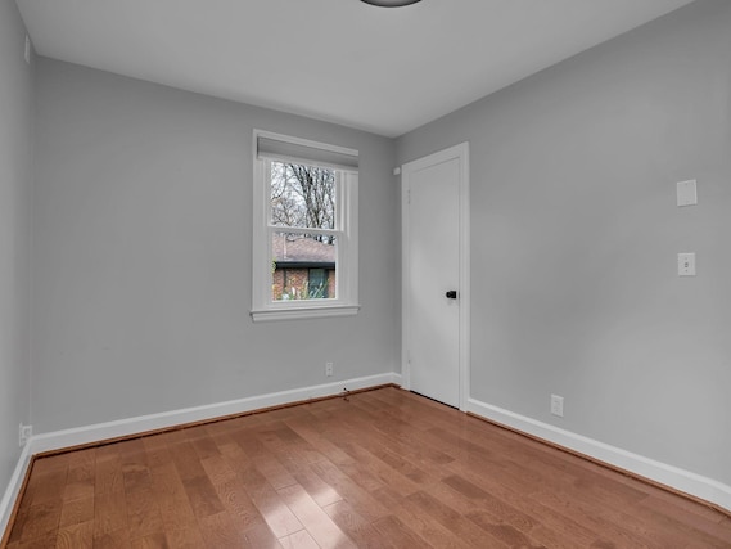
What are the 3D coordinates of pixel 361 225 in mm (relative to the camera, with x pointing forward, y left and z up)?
(4035, 39, 481)

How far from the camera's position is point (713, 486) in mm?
2056

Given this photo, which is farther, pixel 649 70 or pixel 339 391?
pixel 339 391

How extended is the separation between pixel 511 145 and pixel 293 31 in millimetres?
1726

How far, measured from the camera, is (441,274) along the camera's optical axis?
12.1 ft

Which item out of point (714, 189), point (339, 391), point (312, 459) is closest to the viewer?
point (714, 189)

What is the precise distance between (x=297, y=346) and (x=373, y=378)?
92cm

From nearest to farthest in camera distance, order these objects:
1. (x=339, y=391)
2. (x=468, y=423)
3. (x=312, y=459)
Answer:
(x=312, y=459) → (x=468, y=423) → (x=339, y=391)

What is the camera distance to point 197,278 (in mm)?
3140

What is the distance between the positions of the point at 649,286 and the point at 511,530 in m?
1.50

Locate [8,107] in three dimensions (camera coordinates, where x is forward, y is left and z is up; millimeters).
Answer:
(1938, 1717, 803)

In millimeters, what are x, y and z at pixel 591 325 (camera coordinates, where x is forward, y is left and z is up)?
(2584, -1412, -322)

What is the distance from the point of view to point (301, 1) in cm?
210

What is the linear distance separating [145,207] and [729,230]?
3483 mm

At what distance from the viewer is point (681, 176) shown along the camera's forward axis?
2.18 meters

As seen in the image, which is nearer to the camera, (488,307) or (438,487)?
(438,487)

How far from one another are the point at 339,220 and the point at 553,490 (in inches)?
108

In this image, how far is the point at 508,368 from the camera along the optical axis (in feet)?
10.1

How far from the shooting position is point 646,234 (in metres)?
2.32

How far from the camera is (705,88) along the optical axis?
2095mm

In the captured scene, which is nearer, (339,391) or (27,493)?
(27,493)

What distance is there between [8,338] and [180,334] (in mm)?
1144

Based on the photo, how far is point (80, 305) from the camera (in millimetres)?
2711
